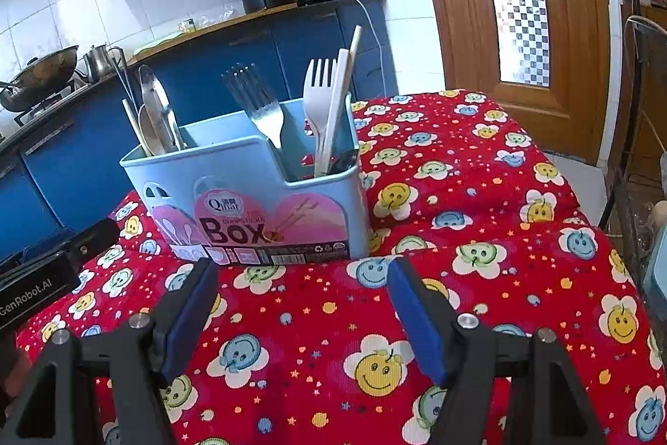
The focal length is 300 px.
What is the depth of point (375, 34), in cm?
132.5
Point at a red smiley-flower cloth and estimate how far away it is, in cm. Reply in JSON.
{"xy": [301, 379], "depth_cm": 14.3}
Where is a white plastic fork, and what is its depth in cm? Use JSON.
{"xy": [318, 85], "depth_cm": 21.4}
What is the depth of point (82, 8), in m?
0.809
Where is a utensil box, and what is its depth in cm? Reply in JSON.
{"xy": [221, 199], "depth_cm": 20.4}
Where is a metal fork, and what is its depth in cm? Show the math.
Position in the image: (251, 92)
Endpoints: (247, 114), (275, 95)
Span in pixels = √((275 - 247)² + (114 - 95)²) = 34 px
Physical span ≈ 2.6 cm
Distance from the camera = focal length × physical span / span in pixels = 300 × 2.6 / 34 = 22.9 cm
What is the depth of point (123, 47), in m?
0.995
